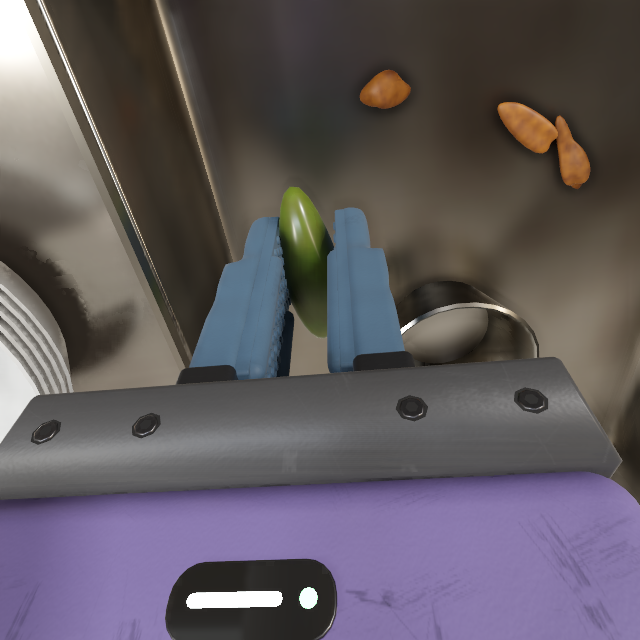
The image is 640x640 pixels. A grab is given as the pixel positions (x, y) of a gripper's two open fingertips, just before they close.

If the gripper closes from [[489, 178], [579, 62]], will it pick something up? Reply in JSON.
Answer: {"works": true}

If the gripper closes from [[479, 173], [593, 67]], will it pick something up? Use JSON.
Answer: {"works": true}

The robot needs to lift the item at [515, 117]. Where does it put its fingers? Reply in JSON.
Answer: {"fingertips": [[490, 180], [603, 95]]}

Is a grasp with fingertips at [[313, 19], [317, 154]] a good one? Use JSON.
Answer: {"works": false, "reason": "misses"}

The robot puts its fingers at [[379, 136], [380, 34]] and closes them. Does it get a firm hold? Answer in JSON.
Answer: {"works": true}

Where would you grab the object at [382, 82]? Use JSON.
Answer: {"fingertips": [[382, 133], [389, 37]]}

